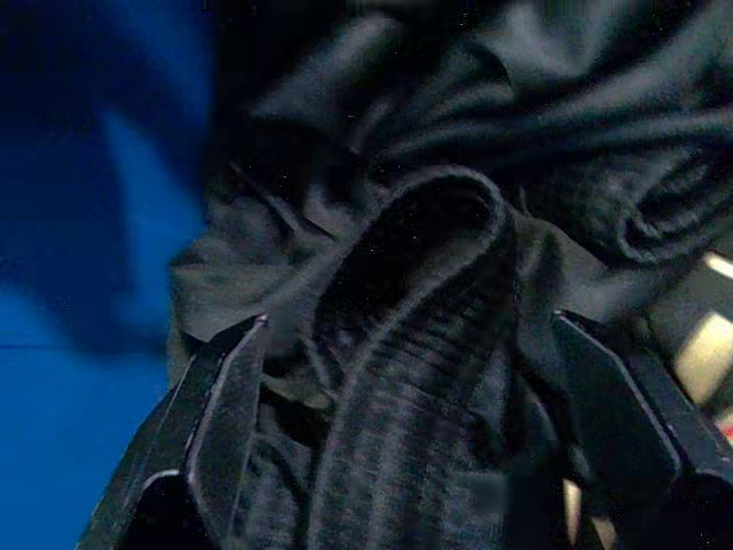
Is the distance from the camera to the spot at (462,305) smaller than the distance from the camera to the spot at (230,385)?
no

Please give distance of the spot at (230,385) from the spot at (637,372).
approximately 7.0 centimetres

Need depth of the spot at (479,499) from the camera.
approximately 12.1 centimetres

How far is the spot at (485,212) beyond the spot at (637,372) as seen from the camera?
approximately 3.7 centimetres

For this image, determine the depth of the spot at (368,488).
approximately 9.7 centimetres

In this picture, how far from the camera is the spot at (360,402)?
approximately 10.0 centimetres

